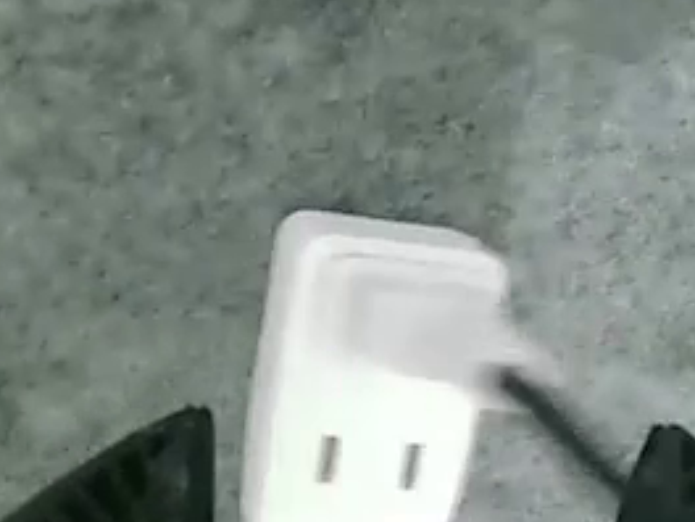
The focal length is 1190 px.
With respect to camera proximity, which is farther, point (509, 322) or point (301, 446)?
point (509, 322)

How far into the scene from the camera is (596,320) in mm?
188

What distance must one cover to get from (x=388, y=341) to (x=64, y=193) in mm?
52

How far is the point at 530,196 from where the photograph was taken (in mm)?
181

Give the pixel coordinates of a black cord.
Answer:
[567,431]

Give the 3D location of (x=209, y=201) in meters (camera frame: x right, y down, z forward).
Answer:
(-0.020, -0.009, 0.175)

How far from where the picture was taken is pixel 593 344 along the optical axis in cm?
18.9

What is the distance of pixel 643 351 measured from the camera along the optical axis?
190mm

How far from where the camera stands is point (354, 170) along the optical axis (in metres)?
0.18

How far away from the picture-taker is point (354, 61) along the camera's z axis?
0.17 metres

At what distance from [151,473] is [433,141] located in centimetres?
7.8

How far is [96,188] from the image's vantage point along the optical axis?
172 millimetres

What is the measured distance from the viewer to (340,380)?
163 millimetres

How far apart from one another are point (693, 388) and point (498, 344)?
0.143 feet

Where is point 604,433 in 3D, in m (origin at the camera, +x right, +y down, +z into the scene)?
(0.041, 0.027, 0.193)
